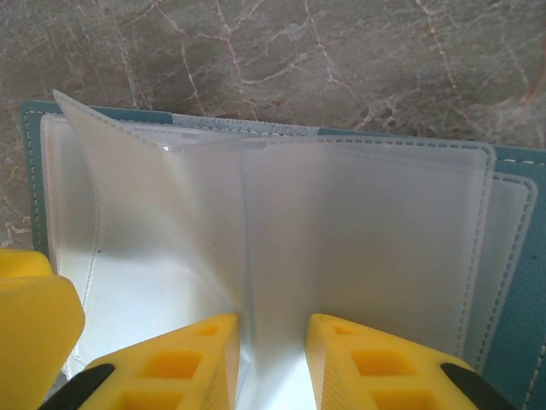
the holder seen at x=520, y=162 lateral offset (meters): right 0.049
